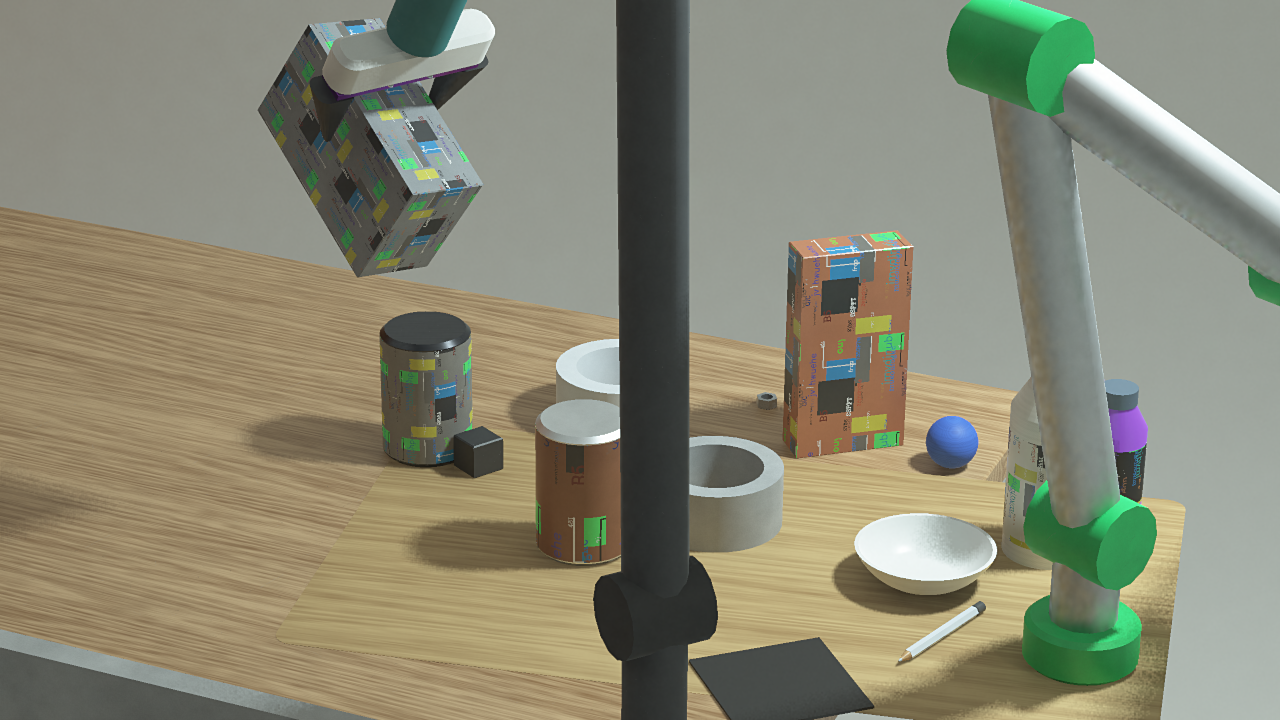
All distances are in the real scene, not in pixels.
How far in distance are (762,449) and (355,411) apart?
378 millimetres

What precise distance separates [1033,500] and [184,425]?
0.765m

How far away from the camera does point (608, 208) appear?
4.682 metres

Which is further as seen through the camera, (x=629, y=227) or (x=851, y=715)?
(x=851, y=715)

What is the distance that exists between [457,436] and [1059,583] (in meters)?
0.545

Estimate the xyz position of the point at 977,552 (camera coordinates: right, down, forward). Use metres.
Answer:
(0.257, 0.147, 2.313)

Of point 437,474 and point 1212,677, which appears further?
point 1212,677

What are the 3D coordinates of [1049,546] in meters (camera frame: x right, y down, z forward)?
(0.290, 0.132, 2.148)

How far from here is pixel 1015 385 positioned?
4111mm

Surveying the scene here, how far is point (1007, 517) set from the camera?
2.330m

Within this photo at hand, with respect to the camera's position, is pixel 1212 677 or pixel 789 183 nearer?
pixel 1212 677

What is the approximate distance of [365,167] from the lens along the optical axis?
7.327 feet

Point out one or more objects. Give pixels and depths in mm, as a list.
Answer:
- tile (781,682): 2162 mm
- cube (478,452): 2445 mm

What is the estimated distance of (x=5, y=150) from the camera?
4.887m

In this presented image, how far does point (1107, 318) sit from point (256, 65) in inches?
66.97

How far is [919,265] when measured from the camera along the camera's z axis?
14.722 feet

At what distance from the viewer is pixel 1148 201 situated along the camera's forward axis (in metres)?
4.728

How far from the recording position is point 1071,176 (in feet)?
6.474
